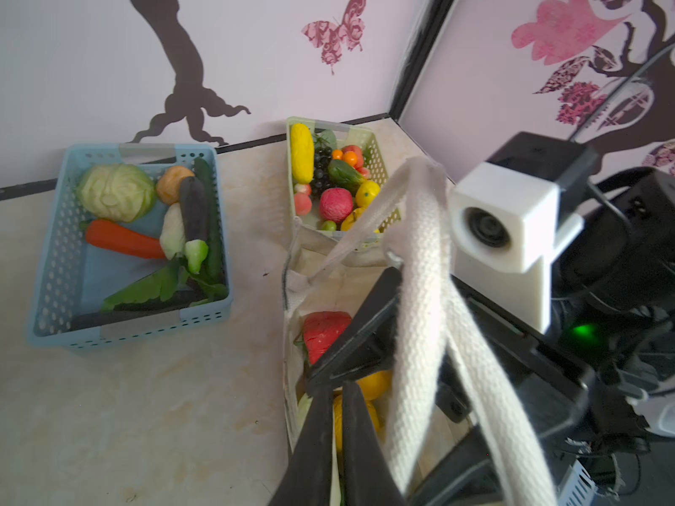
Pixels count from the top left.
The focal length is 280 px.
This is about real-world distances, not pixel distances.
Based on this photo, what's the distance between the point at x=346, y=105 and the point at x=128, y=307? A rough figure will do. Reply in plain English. I'd say 70 cm.
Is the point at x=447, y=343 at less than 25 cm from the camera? Yes.
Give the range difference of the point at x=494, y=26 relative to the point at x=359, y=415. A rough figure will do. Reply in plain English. Approximately 55 cm.
